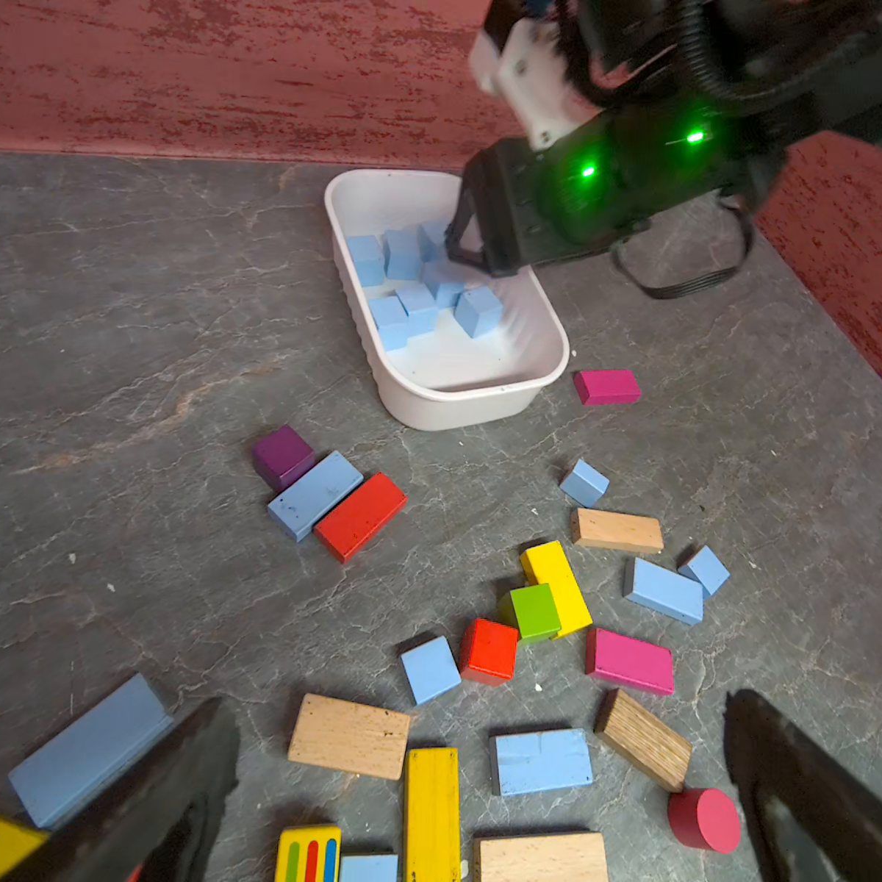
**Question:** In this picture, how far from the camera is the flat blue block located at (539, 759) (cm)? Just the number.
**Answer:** 29.9

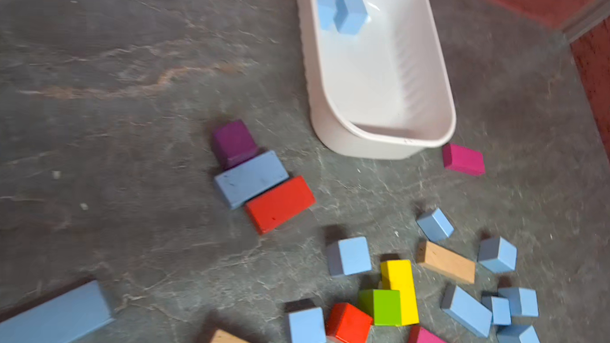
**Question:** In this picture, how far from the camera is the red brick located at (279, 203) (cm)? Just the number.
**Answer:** 27.5

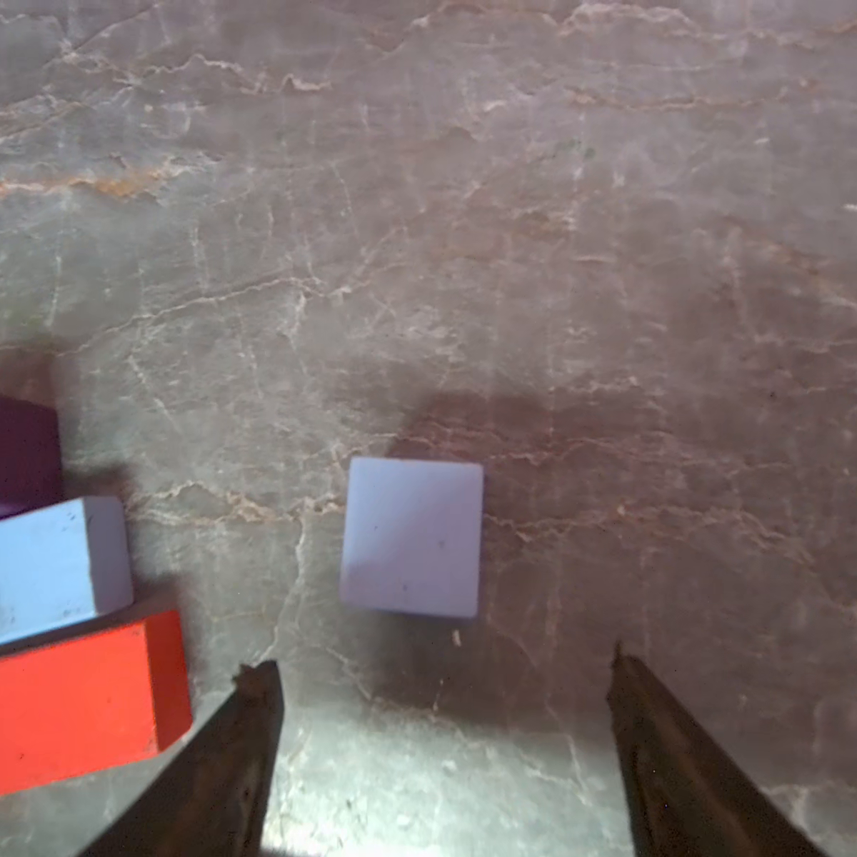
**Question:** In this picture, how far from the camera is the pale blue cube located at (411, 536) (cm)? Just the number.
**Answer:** 10.3

